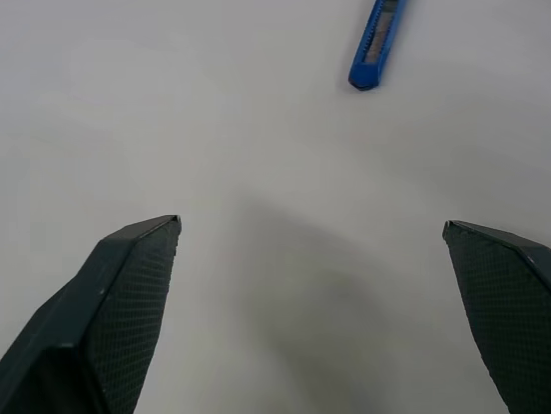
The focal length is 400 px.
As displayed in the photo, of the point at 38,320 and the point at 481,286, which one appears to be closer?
the point at 38,320

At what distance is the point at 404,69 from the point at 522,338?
132mm

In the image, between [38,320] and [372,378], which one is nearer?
[38,320]

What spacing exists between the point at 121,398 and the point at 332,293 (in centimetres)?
6.6

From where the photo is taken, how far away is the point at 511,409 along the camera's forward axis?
0.232ft

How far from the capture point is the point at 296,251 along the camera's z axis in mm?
126

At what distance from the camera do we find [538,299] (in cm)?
6.5

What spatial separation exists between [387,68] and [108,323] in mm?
154

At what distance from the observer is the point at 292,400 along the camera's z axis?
0.317 feet

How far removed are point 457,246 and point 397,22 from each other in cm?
13.6

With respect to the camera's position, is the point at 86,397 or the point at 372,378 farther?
the point at 372,378

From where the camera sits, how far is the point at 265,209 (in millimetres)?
137

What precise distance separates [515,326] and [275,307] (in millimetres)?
63

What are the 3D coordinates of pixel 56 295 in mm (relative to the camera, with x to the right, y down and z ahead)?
(-36, 15, 65)

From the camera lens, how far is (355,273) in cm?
11.7

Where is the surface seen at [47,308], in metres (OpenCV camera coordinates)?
(-0.036, 0.016, 0.062)

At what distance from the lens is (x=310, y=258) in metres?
0.123

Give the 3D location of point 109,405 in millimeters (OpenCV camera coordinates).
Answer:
(-27, 32, 63)

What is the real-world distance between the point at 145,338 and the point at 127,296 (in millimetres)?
13

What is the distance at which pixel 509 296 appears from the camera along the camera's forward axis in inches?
2.84

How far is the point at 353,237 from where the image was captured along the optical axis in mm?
124
